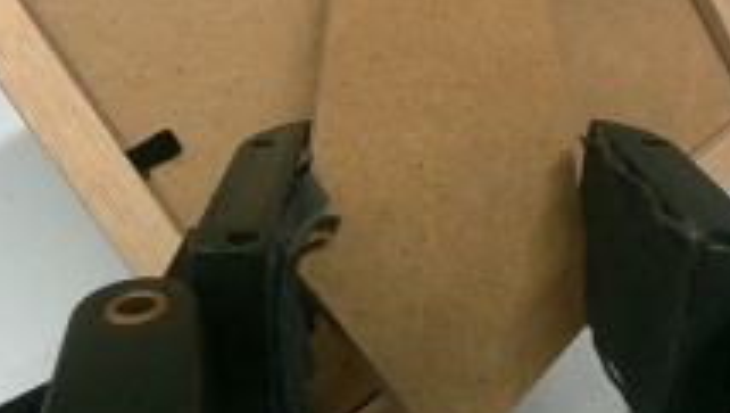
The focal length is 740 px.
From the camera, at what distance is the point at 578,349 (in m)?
0.147

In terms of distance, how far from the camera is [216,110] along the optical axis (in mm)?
104

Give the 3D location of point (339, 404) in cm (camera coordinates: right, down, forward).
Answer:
(-0.3, 2.7, 10.3)

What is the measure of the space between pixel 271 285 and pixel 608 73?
80 mm

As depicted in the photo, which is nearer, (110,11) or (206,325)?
(206,325)

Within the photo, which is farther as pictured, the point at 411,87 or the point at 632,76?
the point at 632,76

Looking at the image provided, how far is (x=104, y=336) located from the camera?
0.064m

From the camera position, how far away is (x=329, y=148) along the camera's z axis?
0.082m

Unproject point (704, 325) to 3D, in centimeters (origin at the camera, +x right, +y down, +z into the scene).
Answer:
(3.2, 1.1, 6.9)

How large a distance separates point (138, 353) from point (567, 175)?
0.058m

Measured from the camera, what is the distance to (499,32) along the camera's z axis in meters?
0.100

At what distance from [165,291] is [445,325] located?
0.096ft

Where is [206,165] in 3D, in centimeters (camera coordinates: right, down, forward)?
(-2.2, -0.6, 10.5)

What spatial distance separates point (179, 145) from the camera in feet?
0.340

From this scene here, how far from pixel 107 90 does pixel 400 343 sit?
5.4 centimetres

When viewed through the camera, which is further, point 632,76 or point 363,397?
point 632,76

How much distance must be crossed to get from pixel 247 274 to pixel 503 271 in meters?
0.032

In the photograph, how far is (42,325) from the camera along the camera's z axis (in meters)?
0.172

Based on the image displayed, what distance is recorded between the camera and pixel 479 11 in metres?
0.100

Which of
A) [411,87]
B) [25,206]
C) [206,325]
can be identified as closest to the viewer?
[206,325]

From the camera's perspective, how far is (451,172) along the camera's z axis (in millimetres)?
87

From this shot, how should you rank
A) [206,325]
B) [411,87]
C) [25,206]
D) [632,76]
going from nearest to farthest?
1. [206,325]
2. [411,87]
3. [632,76]
4. [25,206]

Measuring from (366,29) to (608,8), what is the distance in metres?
0.054
